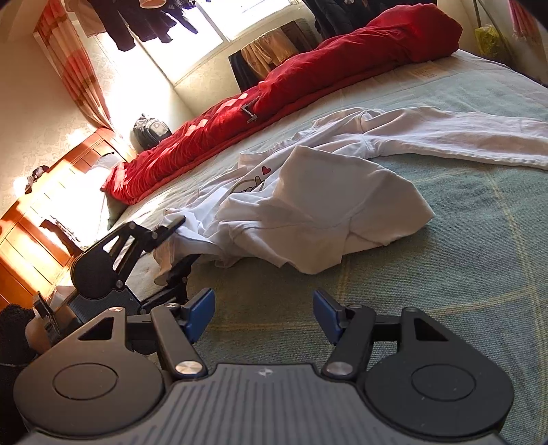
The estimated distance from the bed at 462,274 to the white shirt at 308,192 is 5.8 inches.
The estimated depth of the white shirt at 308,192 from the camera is 8.7 inches.
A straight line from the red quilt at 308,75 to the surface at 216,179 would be 16.8 inches long.
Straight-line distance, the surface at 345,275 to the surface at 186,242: 6.2 inches.
